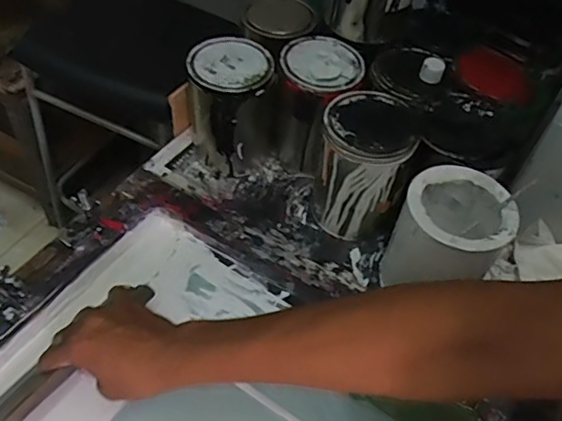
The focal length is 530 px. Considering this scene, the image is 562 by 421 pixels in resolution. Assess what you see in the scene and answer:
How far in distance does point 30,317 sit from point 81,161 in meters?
0.789

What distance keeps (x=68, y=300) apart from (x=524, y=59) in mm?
632

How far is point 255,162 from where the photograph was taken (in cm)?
73.5

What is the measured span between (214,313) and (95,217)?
0.177 metres

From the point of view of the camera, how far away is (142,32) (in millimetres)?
1138

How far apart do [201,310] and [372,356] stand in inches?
10.62

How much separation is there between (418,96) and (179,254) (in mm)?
343

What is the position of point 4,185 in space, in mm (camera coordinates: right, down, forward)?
(-785, -71, 1497)

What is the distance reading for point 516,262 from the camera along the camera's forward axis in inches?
24.93

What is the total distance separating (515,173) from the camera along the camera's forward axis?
597mm

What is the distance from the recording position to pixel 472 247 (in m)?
0.502

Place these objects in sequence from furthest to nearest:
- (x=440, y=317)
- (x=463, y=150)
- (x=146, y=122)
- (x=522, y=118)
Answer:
1. (x=146, y=122)
2. (x=522, y=118)
3. (x=463, y=150)
4. (x=440, y=317)

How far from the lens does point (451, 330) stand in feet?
1.096

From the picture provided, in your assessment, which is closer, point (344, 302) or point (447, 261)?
point (344, 302)

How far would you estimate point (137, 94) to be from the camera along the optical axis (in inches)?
38.05

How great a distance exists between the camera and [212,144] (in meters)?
0.698

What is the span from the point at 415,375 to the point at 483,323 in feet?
0.202

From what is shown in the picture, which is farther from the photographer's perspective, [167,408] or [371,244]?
[371,244]

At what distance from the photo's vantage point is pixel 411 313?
34.3 centimetres

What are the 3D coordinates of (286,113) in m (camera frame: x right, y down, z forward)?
(0.006, -0.124, 0.672)

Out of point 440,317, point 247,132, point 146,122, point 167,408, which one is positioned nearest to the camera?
point 440,317

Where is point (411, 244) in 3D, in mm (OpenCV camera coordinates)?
(133, 35, 534)

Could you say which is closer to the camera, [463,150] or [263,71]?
[463,150]
